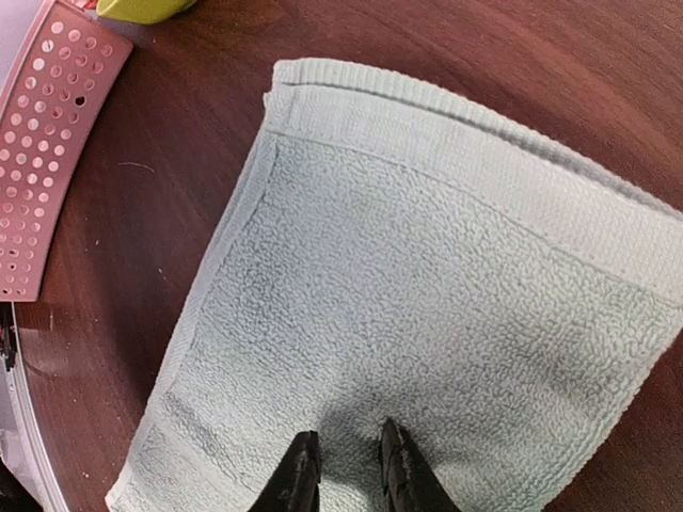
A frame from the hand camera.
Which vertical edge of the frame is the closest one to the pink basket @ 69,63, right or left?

left

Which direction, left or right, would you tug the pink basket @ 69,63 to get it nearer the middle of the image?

right

